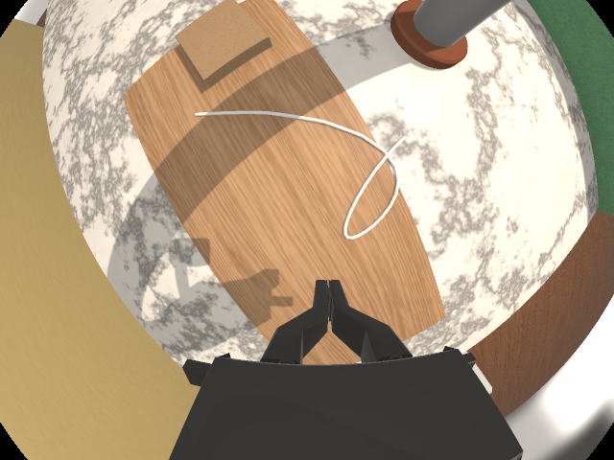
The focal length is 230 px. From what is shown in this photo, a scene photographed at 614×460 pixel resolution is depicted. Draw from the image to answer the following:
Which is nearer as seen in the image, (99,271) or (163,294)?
(163,294)

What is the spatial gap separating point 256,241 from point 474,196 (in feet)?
0.804

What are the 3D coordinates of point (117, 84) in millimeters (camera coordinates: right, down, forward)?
(-249, -191, 176)

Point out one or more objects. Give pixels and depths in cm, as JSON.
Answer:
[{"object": "box", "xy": [223, 40], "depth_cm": 15.2}]

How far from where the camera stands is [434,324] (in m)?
0.245

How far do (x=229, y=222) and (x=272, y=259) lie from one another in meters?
0.058

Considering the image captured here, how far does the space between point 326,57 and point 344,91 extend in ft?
0.139

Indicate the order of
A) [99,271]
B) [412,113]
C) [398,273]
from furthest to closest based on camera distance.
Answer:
[99,271] → [398,273] → [412,113]

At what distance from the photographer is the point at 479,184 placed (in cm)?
19.9

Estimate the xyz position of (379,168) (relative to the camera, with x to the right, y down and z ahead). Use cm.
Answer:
(6.9, -5.9, 20.1)

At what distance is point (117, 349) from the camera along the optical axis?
0.311 m

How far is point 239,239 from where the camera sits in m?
0.223

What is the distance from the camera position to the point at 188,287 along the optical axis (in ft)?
0.790

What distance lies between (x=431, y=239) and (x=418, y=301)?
0.078 meters

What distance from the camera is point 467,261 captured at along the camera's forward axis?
223 mm

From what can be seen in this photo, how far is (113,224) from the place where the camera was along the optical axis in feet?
0.736

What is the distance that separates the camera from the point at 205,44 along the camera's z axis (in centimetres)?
15.2

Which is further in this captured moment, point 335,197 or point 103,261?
point 103,261
